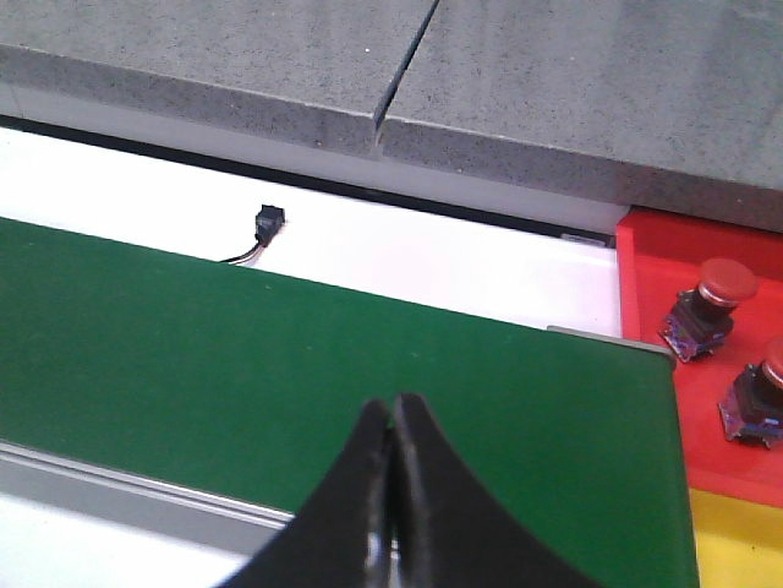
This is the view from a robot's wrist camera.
Projected onto the approach axis, the distance from the fingertips to the small black connector located at column 270, row 219 comes to 40.4 cm.
In the left-right direction, the small black connector located at column 270, row 219 is displaced from the claw by 10.6 cm to the left.
